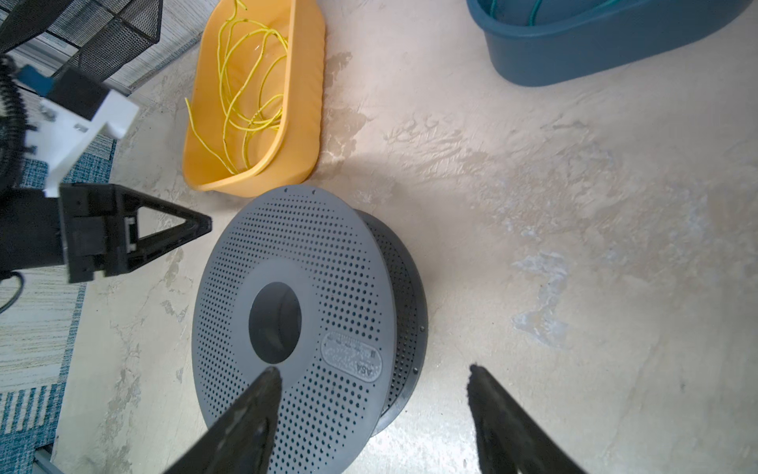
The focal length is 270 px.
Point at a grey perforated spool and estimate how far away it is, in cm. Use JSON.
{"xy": [328, 267], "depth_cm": 18.5}
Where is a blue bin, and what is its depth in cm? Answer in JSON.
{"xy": [574, 53], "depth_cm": 16.3}
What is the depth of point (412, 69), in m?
0.261
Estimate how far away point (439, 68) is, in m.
0.247
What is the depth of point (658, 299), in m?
0.154
